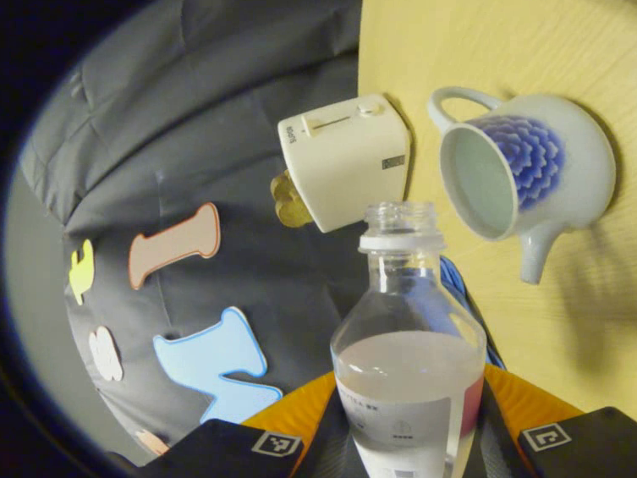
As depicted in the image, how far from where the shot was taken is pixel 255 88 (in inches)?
23.44

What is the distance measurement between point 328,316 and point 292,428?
1.468 ft

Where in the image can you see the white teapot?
(529, 168)

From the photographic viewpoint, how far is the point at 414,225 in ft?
0.304

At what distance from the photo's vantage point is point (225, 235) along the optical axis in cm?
61.0

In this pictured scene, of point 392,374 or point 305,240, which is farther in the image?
point 305,240

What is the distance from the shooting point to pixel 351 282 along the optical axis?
532 mm

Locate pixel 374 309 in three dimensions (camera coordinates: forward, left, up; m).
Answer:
(0.096, -0.020, -0.030)

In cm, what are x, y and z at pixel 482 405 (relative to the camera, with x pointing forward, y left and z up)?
(7.5, -6.1, -7.9)

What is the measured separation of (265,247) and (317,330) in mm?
225

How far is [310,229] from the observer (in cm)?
58.1

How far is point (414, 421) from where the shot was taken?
7.0 centimetres

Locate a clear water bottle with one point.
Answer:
(409, 362)

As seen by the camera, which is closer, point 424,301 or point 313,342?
point 424,301

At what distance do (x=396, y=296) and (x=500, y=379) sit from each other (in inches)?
2.73

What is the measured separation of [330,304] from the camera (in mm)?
522

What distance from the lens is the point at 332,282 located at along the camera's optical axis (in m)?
0.536

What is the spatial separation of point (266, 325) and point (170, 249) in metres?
0.346
